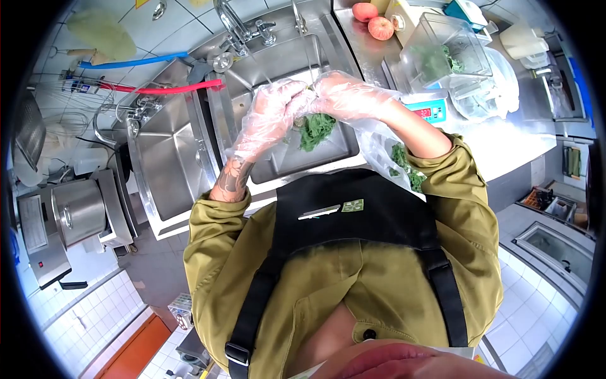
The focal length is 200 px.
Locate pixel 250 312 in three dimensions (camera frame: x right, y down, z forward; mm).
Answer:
(-61, 135, 181)

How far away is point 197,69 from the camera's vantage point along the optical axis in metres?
0.51

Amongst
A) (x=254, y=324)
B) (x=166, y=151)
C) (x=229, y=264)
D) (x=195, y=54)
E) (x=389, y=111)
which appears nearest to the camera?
(x=254, y=324)

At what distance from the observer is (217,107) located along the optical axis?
562 mm

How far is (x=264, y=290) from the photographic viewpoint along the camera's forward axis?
20.4 centimetres

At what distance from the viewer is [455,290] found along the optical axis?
5.45 inches

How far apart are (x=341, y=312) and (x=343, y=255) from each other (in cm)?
7.2

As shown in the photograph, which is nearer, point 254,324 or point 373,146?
point 254,324

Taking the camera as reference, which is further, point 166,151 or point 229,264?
point 166,151

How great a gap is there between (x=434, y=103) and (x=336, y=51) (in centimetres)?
34.3

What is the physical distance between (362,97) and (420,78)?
25.7 cm

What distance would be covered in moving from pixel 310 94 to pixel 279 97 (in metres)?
0.05

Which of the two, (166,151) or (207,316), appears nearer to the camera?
(207,316)

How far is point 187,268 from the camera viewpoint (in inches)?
10.24

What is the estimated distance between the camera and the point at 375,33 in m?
0.41

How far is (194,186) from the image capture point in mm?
979

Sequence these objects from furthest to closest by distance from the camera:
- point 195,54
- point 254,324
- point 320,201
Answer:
point 195,54
point 320,201
point 254,324

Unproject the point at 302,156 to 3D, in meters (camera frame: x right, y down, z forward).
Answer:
(-0.014, -0.149, 0.847)

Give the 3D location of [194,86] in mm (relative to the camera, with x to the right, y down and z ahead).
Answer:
(-391, -363, 531)

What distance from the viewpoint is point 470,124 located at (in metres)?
0.48

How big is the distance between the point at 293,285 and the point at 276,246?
0.254 ft

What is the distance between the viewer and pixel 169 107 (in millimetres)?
784

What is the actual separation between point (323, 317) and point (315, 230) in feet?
0.46
